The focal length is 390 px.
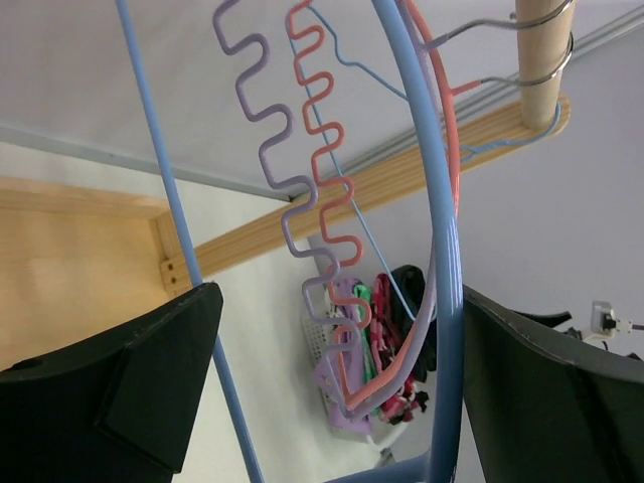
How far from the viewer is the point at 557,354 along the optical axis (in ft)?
0.272

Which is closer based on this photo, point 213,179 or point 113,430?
point 113,430

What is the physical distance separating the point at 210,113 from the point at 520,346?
64.7 centimetres

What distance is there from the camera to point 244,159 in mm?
834

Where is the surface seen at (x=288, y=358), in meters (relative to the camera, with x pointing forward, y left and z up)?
(0.820, 0.081, -0.243)

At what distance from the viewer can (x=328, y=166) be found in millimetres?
1045

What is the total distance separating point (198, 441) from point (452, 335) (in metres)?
0.566

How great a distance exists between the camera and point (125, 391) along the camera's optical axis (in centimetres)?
8.4

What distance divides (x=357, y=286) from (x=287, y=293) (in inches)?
7.44

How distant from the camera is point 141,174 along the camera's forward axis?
2.217ft

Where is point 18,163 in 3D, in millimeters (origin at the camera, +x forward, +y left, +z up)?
(506, 402, 103)

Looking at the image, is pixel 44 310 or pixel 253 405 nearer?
pixel 44 310

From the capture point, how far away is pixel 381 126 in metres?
0.924

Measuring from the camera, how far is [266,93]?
0.645 metres

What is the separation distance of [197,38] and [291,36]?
5.06 inches

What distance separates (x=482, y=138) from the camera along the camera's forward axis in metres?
0.401

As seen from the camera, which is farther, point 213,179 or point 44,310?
point 213,179

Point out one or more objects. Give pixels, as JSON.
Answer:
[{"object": "light blue hanger", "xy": [447, 252]}]
